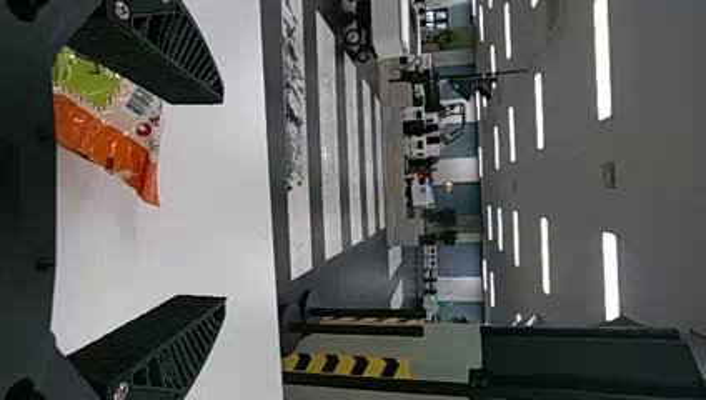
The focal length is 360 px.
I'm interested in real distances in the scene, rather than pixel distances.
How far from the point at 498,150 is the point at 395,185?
4461 millimetres

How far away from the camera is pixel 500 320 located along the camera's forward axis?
1074.9cm

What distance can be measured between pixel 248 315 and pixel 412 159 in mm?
9403

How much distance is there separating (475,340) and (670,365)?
53.76 inches

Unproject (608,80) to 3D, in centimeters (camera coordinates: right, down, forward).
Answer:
(246.7, -116.2, 353.9)

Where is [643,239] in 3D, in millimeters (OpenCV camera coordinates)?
(2418, 346, 3042)

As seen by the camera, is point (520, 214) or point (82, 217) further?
point (520, 214)

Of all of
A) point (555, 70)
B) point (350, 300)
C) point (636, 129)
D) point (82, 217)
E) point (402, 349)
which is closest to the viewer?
point (82, 217)

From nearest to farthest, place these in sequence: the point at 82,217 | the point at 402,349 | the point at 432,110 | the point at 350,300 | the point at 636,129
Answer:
1. the point at 82,217
2. the point at 402,349
3. the point at 636,129
4. the point at 350,300
5. the point at 432,110

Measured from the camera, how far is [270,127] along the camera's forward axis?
227.8 centimetres

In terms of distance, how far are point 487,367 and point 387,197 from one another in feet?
17.965

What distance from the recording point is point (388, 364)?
7.231 feet

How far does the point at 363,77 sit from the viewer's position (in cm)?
512.7

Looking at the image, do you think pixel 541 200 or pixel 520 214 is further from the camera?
pixel 520 214

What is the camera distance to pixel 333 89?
3.669 meters

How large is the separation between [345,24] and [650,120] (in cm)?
319.5

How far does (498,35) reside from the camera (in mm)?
9231

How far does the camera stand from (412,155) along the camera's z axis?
9328 millimetres

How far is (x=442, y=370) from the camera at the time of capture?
2154 mm

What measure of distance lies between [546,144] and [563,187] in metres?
1.011

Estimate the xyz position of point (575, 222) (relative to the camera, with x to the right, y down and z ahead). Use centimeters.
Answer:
(277.7, 30.9, 460.9)

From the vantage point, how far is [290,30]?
262.6cm

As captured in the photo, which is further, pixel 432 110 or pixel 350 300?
pixel 432 110
